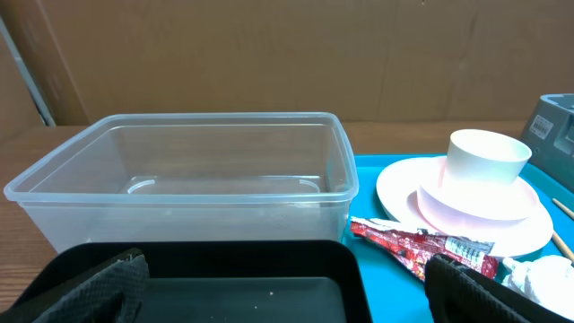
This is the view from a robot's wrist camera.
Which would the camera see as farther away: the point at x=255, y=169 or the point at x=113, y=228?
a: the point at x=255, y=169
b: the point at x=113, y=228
a

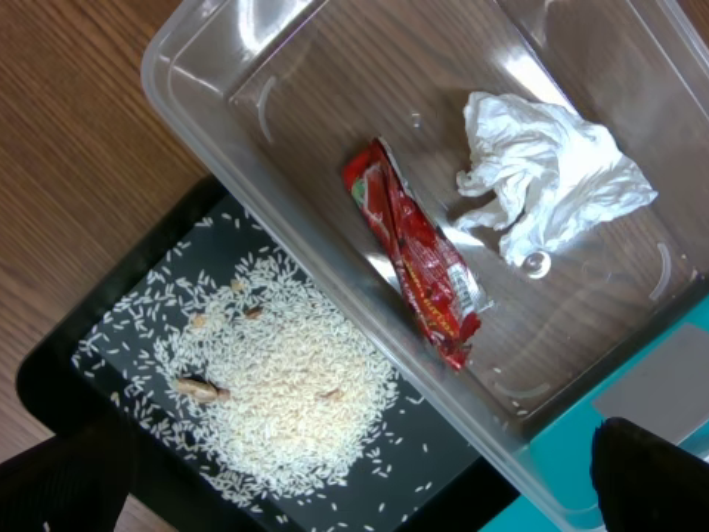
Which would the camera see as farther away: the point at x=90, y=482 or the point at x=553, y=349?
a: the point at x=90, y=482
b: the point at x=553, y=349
b

